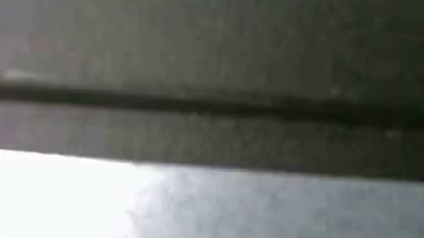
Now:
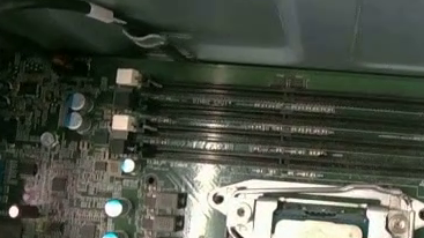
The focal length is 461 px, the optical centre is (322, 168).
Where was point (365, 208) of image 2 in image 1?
out of view
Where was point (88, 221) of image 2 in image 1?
out of view
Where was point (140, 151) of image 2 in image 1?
out of view
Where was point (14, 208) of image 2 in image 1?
out of view
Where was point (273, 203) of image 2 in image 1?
out of view
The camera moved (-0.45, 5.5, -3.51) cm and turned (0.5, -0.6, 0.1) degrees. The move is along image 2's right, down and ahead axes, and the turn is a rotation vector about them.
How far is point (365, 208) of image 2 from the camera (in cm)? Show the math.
Match in image 1: out of view, so can't triangulate
Depth ≈ 20.4 cm
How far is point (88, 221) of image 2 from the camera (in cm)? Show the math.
Match in image 1: out of view, so can't triangulate
Depth ≈ 20.9 cm
